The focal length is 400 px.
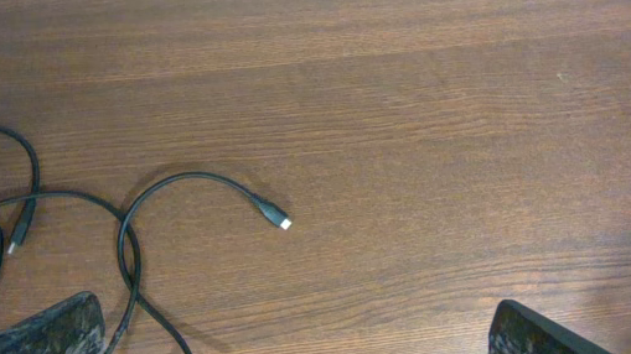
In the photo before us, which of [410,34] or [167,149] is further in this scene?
[410,34]

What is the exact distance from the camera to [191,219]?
1.275 feet

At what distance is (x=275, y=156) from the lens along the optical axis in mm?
410

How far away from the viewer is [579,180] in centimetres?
41.6

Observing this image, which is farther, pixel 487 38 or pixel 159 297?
pixel 487 38

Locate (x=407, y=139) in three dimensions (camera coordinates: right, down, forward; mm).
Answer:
(95, -39, 421)

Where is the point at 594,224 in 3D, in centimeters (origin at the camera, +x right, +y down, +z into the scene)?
(27.7, 4.7, 40.4)

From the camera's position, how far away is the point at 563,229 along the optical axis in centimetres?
40.1

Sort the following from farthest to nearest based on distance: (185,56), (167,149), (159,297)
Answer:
(185,56) > (167,149) > (159,297)

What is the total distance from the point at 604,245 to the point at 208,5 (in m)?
0.487

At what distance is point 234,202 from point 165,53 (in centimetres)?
18.7

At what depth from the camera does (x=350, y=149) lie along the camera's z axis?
0.416 metres

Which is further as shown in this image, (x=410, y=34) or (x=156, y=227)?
(x=410, y=34)

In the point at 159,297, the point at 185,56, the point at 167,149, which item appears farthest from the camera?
the point at 185,56

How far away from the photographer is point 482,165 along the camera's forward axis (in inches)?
16.39

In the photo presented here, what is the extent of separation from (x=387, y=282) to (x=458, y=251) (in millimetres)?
76

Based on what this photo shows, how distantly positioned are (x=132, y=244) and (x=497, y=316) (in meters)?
0.359

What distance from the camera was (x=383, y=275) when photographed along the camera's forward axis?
0.382 m

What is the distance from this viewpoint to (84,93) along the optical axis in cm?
42.1

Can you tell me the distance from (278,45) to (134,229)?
0.246 m

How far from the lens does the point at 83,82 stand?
424mm

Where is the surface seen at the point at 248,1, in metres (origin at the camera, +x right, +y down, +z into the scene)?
(-0.077, -0.202, 0.459)

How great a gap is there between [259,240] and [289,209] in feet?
0.136
